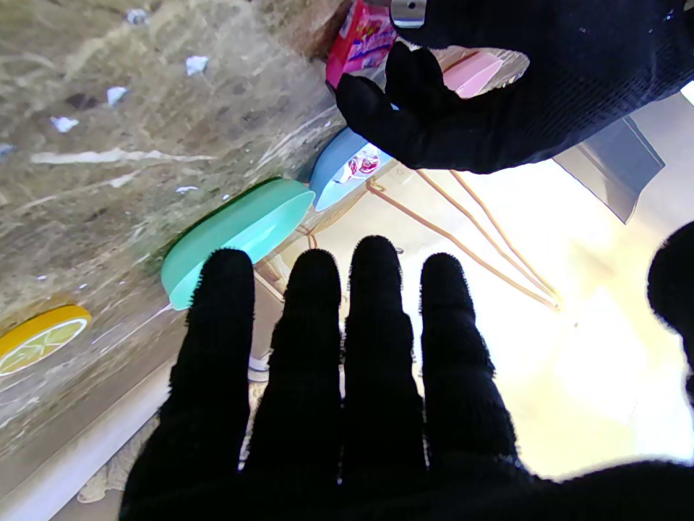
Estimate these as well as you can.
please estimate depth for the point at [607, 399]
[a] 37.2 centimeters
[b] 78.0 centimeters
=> b
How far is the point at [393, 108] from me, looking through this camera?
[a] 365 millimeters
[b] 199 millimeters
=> b
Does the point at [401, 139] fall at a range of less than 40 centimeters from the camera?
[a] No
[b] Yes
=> b
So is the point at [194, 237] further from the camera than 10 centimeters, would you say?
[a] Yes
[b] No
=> a
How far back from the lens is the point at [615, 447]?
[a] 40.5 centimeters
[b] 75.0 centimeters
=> b
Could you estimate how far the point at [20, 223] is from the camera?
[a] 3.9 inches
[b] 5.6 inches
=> b
